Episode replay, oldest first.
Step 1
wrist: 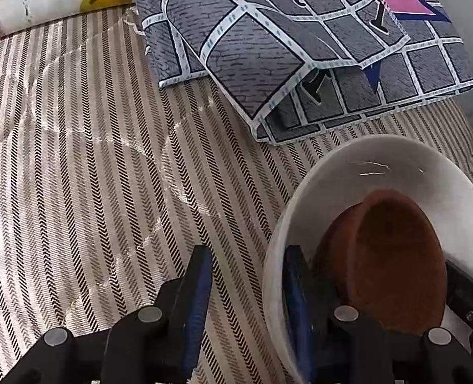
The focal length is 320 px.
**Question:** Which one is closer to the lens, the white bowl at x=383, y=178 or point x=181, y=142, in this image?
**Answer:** white bowl at x=383, y=178

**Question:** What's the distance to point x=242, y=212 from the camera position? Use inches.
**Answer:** 6.4

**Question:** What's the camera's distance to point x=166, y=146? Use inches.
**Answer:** 6.6

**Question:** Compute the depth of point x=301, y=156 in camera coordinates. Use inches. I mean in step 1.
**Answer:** 7.1

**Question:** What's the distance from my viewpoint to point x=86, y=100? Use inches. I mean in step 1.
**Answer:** 6.7

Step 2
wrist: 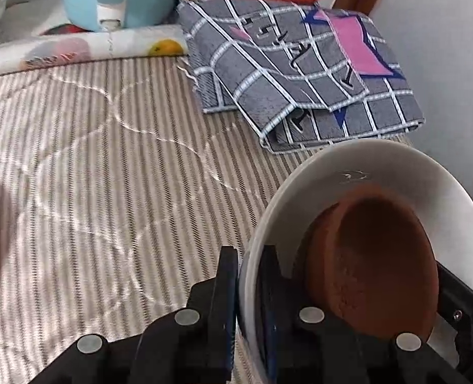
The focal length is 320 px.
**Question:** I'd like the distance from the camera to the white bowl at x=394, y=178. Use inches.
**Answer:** 5.2

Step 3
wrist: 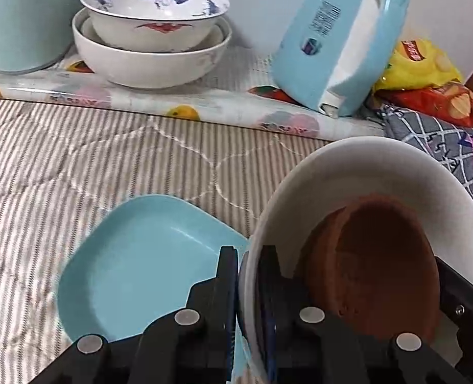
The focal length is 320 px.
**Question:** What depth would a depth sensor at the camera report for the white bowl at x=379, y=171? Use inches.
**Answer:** 5.1

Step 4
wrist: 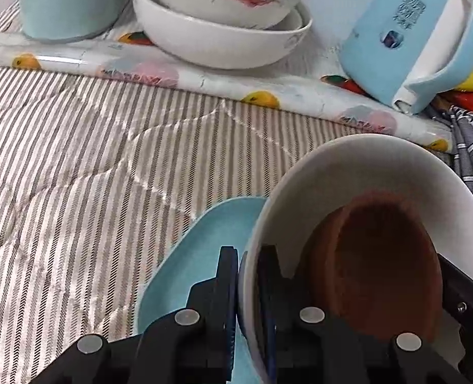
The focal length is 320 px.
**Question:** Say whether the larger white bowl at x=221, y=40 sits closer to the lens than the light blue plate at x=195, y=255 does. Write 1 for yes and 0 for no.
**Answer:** 0

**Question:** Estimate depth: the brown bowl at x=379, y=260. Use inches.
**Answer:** 5.0

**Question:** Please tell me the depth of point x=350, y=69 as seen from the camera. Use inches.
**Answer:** 14.6

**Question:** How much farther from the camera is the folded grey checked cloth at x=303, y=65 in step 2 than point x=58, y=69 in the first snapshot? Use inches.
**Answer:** 5.6

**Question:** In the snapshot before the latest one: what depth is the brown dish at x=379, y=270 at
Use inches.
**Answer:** 4.9

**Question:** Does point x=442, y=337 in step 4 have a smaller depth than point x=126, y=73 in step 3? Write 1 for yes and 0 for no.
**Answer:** 1

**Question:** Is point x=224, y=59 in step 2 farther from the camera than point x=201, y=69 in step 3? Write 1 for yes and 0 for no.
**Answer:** 0

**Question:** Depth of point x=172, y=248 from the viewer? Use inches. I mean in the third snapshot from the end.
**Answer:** 9.0

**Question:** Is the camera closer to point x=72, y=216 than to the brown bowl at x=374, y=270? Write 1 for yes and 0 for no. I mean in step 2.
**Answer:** 0

